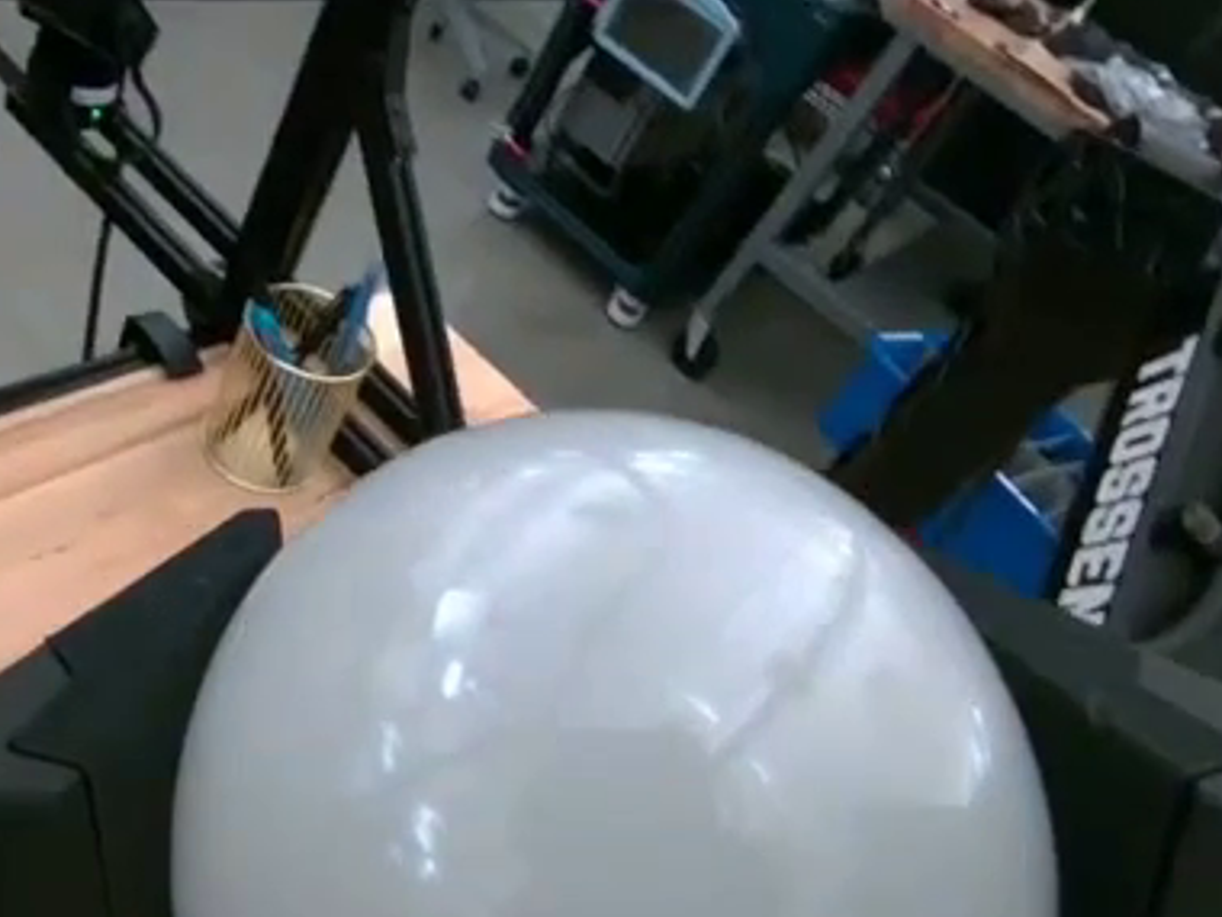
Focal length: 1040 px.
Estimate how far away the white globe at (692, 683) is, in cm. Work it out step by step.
Physical size ≈ 5.7 cm
Edge pixels: (204, 683), (1001, 683)
Apparent size = 1001 - 204 = 797 px
Distance from the camera = focal length * physical size / apparent size = 1040 * 5.7 / 797 = 7.4 cm
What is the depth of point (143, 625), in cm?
7.7
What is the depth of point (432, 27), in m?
3.34
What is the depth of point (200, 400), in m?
0.67
